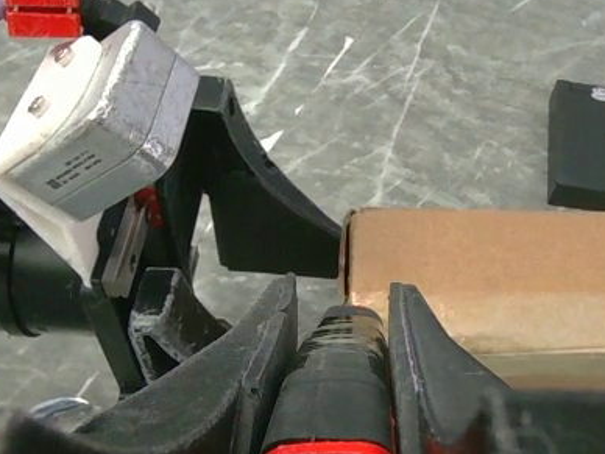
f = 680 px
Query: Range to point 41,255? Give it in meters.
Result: 0.242m from the camera.
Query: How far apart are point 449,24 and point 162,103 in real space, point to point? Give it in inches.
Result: My estimate is 17.4in.
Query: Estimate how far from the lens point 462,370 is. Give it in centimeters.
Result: The camera is 9.2cm from point 462,370.
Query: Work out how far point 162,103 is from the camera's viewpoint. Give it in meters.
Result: Point 162,103 sits about 0.179m away.
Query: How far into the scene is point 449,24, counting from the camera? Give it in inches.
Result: It's about 22.3in away.
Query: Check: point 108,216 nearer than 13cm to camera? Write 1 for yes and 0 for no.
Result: 0
